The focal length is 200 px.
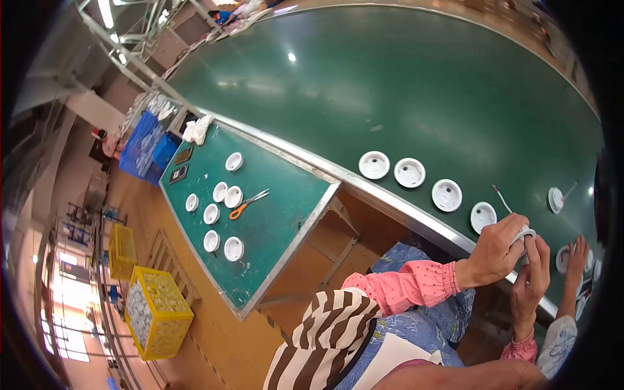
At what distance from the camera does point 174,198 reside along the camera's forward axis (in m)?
0.826

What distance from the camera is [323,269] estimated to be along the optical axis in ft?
3.607

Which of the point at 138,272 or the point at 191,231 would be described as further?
the point at 138,272

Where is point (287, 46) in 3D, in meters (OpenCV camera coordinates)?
(-0.613, -4.839, 5.006)

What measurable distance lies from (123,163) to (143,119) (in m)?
0.645

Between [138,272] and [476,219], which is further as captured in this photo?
[138,272]

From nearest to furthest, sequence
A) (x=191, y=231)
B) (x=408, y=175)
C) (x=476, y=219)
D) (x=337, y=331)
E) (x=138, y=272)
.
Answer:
(x=337, y=331) → (x=476, y=219) → (x=408, y=175) → (x=191, y=231) → (x=138, y=272)

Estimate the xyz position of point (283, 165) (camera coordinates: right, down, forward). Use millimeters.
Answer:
(-71, -101, 607)

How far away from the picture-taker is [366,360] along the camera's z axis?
154mm

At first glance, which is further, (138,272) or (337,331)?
(138,272)

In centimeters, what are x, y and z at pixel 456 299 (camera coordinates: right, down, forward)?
(41.8, 28.3, 38.6)

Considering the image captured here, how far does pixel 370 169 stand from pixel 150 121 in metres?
2.559

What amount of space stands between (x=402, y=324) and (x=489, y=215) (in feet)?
1.030

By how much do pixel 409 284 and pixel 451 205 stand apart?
21.6 centimetres

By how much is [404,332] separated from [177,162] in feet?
3.758

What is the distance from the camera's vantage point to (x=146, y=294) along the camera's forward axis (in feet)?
3.470

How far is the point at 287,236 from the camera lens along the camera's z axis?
522mm

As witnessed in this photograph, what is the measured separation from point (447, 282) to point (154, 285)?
77.86 inches

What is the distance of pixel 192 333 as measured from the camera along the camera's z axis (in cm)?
140.2

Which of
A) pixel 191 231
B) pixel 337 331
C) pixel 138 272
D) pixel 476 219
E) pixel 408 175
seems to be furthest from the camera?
pixel 138 272

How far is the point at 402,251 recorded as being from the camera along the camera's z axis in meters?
0.543

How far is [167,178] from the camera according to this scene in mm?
907

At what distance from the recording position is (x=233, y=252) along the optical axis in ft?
1.832
